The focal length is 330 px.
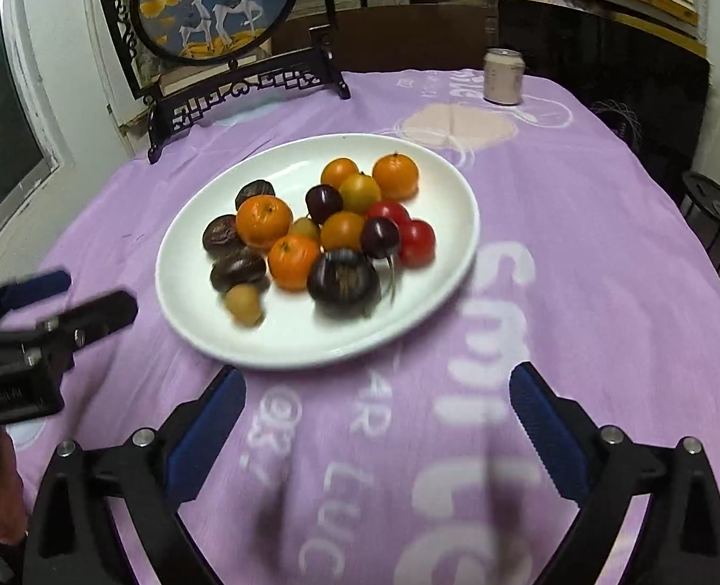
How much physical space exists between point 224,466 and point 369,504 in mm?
85

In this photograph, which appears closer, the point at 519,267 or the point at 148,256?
the point at 519,267

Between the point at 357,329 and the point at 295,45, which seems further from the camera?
the point at 295,45

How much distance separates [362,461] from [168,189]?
0.403 m

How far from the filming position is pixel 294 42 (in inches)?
38.19

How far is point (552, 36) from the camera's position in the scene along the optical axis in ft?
5.910

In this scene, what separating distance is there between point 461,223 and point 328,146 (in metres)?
0.175

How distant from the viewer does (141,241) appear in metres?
0.307

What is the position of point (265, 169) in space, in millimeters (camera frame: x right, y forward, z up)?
(-99, 315, 126)

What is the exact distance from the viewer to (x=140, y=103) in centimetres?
112.1

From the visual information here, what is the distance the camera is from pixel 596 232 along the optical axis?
225 mm

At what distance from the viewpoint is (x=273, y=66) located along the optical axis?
0.487 meters

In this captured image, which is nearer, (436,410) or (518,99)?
(436,410)

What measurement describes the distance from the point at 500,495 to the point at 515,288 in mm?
135

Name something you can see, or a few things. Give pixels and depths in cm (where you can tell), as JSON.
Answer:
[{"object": "dark stool", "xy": [714, 214]}, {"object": "small yellow fruit", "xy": [244, 303], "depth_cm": 20.4}, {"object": "white plate", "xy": [438, 300], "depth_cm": 17.5}, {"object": "pale can", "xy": [502, 75], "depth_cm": 38.8}]

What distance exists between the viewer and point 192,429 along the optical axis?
0.249 feet

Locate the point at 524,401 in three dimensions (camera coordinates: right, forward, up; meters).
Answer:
(0.055, 0.098, -0.038)

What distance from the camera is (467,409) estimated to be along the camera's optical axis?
0.165 meters
